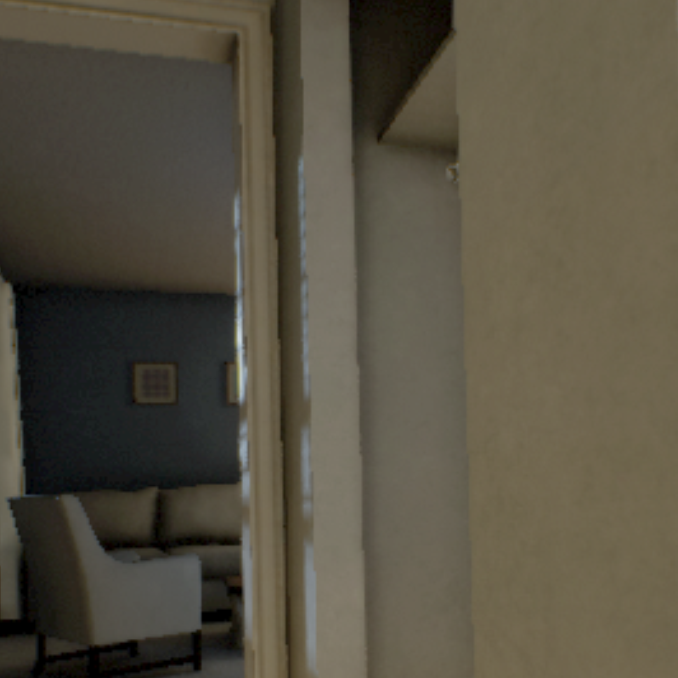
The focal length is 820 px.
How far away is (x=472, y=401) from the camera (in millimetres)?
1039

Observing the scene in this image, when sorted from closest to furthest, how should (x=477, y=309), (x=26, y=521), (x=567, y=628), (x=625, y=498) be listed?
(x=625, y=498) < (x=567, y=628) < (x=477, y=309) < (x=26, y=521)

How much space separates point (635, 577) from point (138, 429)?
605 cm

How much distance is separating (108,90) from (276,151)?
1.46 meters

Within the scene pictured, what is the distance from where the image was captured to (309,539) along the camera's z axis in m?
1.91

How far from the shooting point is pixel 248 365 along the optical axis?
7.26 ft

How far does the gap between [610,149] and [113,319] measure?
20.1ft

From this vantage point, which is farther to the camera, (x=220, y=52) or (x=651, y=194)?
(x=220, y=52)

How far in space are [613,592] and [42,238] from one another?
512 centimetres

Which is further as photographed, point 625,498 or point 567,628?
point 567,628

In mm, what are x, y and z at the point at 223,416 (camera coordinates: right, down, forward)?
(-938, 680, 6611)

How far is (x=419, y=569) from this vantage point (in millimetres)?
2094

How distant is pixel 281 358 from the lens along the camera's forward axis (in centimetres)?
226

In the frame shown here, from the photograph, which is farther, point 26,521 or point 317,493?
point 26,521

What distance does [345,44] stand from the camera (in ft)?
6.99

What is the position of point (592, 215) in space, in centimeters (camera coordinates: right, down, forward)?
(24, -11, 80)

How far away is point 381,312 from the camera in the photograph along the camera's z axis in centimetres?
220

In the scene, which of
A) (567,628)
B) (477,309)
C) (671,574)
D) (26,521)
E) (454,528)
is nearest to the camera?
(671,574)

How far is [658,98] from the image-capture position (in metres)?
0.71

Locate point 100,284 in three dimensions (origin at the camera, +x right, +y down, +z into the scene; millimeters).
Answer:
(-1819, -357, 6412)

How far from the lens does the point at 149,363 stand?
257 inches

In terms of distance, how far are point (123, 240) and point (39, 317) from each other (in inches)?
56.8

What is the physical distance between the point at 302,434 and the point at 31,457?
4.79 m
